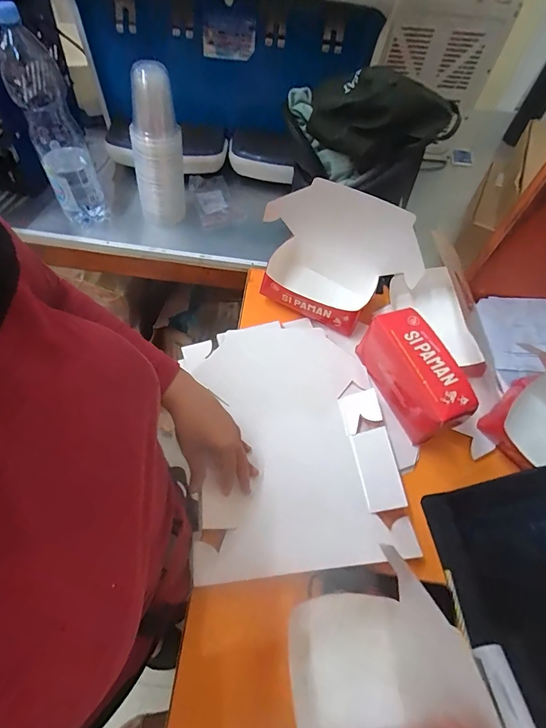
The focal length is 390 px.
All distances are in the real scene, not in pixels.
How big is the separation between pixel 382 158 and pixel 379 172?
0.084 feet

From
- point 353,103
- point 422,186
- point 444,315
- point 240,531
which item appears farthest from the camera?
point 422,186

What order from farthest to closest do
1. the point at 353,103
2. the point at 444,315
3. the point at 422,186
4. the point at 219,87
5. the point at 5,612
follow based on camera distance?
the point at 422,186, the point at 219,87, the point at 444,315, the point at 353,103, the point at 5,612

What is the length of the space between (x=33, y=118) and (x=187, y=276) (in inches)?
14.26

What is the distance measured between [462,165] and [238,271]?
0.687 meters

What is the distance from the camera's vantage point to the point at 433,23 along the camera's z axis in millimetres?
761

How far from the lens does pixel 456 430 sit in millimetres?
608

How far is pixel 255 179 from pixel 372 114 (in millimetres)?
365

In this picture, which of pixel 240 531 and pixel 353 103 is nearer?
pixel 240 531

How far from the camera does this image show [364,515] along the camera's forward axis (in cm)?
54.1

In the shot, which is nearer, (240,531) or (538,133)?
(240,531)

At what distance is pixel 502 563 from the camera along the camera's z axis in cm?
49.6

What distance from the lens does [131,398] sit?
0.982 feet

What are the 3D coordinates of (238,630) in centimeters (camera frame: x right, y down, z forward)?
(-4.0, 30.9, 46.3)

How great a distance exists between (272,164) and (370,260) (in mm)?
346

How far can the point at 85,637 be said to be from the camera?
8.48 inches

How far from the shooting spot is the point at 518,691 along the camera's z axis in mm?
448

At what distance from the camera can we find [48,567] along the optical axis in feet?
0.695

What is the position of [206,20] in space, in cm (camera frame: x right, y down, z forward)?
(-11.9, -61.8, 67.2)

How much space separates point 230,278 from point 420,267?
363mm

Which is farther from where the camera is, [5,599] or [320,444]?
[320,444]

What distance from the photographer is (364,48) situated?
2.203 ft

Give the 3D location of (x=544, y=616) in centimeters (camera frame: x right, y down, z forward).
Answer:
(30.4, 28.3, 45.8)
